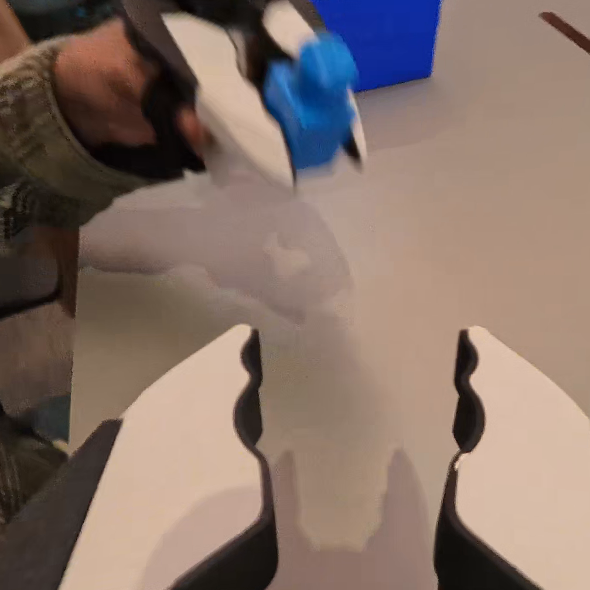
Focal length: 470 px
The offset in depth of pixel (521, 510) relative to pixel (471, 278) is -294 mm.
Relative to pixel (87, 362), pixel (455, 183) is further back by 59 mm.
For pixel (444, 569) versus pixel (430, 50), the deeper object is pixel (430, 50).
